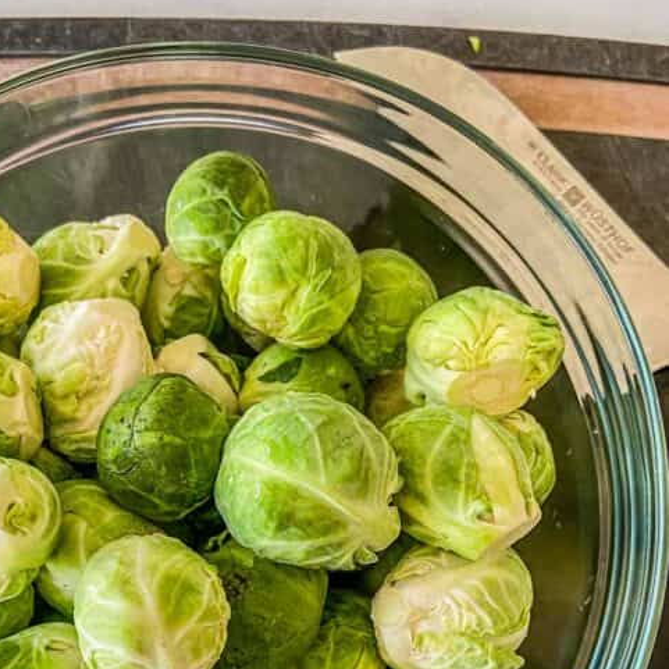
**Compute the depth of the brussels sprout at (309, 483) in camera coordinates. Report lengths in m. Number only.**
0.434

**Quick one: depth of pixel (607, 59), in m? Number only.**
0.545

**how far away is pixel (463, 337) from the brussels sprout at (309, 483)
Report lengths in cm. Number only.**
6.0

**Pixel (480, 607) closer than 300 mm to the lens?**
nope

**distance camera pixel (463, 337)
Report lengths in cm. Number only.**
46.2

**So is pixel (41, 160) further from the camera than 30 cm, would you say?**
yep

